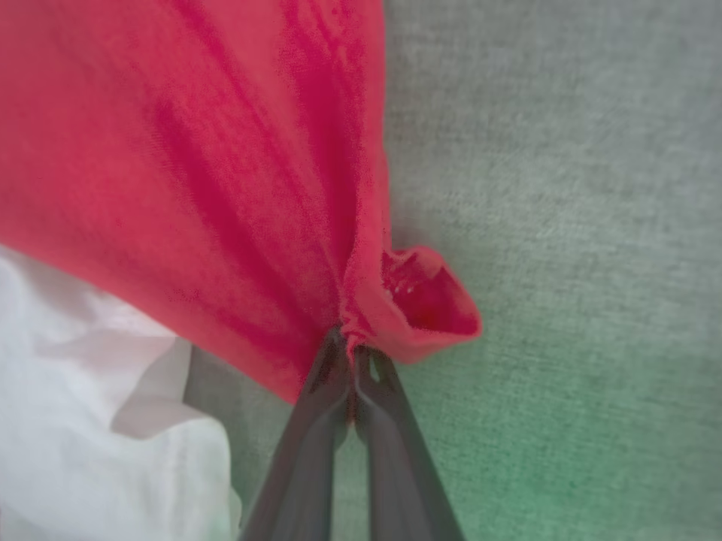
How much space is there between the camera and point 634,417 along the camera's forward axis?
0.087 metres

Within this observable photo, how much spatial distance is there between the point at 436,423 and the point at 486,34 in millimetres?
89

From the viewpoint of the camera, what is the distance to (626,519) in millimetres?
90

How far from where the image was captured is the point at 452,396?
0.301ft

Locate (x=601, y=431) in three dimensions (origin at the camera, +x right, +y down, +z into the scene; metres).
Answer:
(0.056, 0.038, 0.088)

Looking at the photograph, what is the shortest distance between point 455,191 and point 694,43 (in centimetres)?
5.5

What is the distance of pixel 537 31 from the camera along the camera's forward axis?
7.7 centimetres

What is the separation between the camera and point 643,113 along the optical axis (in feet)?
0.252

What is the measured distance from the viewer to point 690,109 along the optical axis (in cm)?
7.6

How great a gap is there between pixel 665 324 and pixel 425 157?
0.064 m

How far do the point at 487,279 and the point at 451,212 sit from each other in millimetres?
17

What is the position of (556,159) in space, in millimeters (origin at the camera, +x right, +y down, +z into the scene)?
(41, -23, 80)

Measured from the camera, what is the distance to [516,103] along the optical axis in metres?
0.079

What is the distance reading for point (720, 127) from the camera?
7.6 cm

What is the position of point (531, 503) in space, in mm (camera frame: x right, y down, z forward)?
(43, 58, 94)

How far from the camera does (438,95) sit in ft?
0.264

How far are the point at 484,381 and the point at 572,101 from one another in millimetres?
64

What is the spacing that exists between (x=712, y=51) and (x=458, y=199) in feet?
0.188
